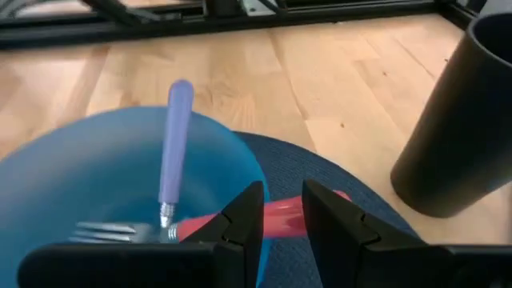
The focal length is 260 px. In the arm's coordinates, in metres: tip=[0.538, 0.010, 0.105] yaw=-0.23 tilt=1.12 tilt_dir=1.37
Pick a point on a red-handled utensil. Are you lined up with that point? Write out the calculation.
Red-handled utensil: pixel (282, 218)
Going straight down, the gripper lands at: (281, 202)
Error right in the image ≈ 0.000 m
Error up in the image ≈ -0.007 m
Image right, in the arm's axes = (cos(yaw), sin(yaw)) = (cos(-0.23), sin(-0.23)) = (0.974, -0.228)
Image up, in the arm's axes = (-sin(yaw), cos(yaw)) = (0.228, 0.974)
Move = error right × image right + error up × image up = 0.000 × (0.974, -0.228) + (-0.007) × (0.228, 0.974) = (-0.002, -0.007) m
Target = tip + move = (0.538, 0.010) + (-0.002, -0.007) = (0.536, 0.003) m
Length of the move = √((-0.002)² + (-0.007)²) = 0.007 m
Lined up (within 0.02 m)? 0.007 < 0.02, so yes
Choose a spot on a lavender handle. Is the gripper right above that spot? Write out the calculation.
Lavender handle: pixel (174, 152)
Going straight down, the gripper lands at: (281, 202)
Error right in the image ≈ -0.067 m
Error up in the image ≈ 0.052 m
Image right, in the arm's axes = (cos(yaw), sin(yaw)) = (cos(-0.23), sin(-0.23)) = (0.974, -0.228)
Image up, in the arm's axes = (-sin(yaw), cos(yaw)) = (0.228, 0.974)
Move = error right × image right + error up × image up = -0.067 × (0.974, -0.228) + 0.052 × (0.228, 0.974) = (-0.053, 0.066) m
Target = tip + move = (0.538, 0.010) + (-0.053, 0.066) = (0.485, 0.076) m
Length of the move = √((-0.053)² + 0.066²) = 0.085 m
Lined up (within 0.02 m)? 0.085 ≥ 0.02, so no
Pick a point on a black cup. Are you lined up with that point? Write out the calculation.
Black cup: pixel (459, 127)
Going straight down, the gripper lands at: (281, 202)
Error right in the image ≈ 0.103 m
Error up in the image ≈ 0.047 m
Image right, in the arm's axes = (cos(yaw), sin(yaw)) = (cos(-0.23), sin(-0.23)) = (0.974, -0.228)
Image up, in the arm's axes = (-sin(yaw), cos(yaw)) = (0.228, 0.974)
Move = error right × image right + error up × image up = 0.103 × (0.974, -0.228) + 0.047 × (0.228, 0.974) = (0.111, 0.022) m
Target = tip + move = (0.538, 0.010) + (0.111, 0.022) = (0.649, 0.032) m
Length of the move = √(0.111² + 0.022²) = 0.113 m
Lined up (within 0.02 m)? 0.113 ≥ 0.02, so no
